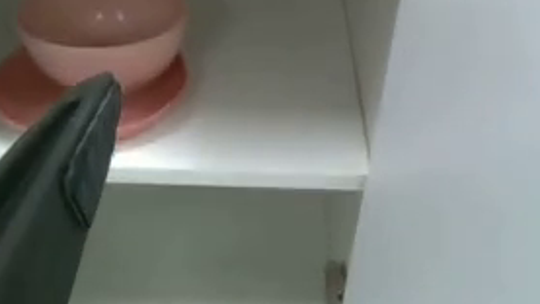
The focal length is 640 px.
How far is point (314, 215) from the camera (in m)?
0.78
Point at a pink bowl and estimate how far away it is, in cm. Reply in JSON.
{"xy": [102, 22], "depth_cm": 57.3}
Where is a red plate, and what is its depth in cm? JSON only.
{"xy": [24, 92], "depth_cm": 51.6}
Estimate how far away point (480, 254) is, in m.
0.32
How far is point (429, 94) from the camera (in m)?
0.37
